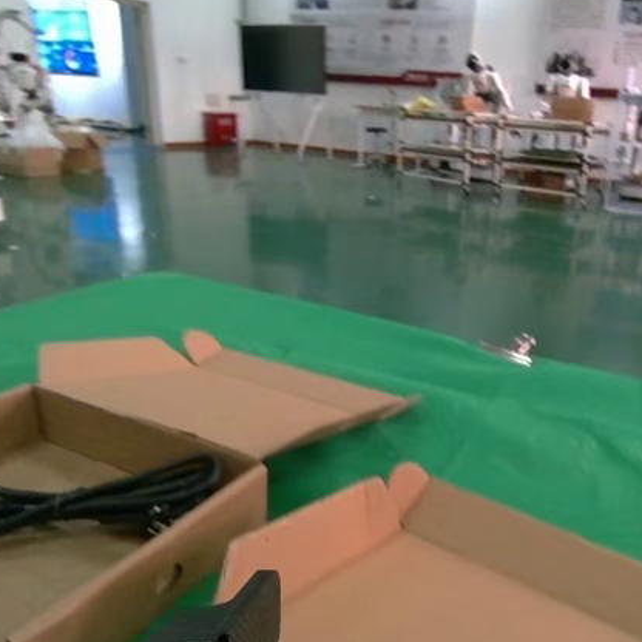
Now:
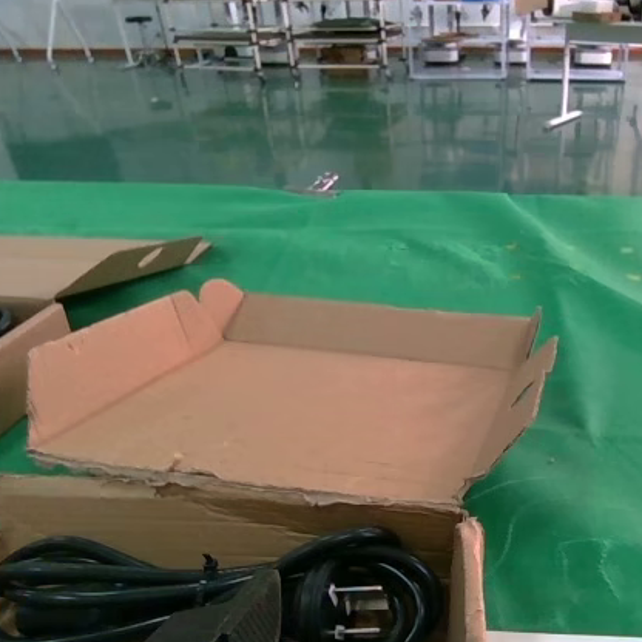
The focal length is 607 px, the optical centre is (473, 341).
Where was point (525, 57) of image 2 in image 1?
out of view
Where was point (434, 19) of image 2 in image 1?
[636, 158]
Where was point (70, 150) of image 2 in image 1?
[294, 231]
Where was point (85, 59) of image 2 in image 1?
[326, 156]
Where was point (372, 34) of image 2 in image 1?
[575, 166]
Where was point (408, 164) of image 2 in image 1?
[587, 293]
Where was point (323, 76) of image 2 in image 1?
[521, 196]
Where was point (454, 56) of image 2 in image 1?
out of view
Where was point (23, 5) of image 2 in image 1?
[293, 111]
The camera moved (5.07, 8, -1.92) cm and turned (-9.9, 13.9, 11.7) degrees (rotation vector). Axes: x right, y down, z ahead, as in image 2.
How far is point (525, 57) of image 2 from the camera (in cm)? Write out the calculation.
Same point in image 1: out of view, so can't triangulate
Depth by eye ≈ 418.1 cm
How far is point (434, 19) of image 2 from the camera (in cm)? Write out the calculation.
Same point in image 1: (636, 158)
Lens distortion: small
With the camera's turn undone = (636, 158) rotated by (9.9, -13.9, -11.7) degrees = (439, 27)
Shift in y = 27 - 19 = 8 px, too small to triangulate
Depth by eye ≈ 428.6 cm
